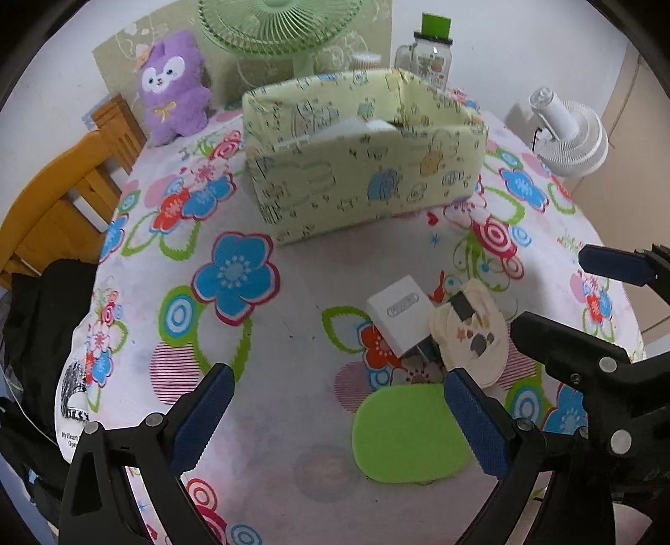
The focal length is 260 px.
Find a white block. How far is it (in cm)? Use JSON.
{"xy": [401, 311], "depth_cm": 17.1}
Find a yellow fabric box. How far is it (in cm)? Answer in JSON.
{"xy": [313, 184], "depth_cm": 16.8}
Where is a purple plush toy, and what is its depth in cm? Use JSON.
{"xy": [187, 99], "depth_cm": 28.4}
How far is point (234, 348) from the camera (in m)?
0.188
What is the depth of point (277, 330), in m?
0.193
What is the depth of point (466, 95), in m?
0.394
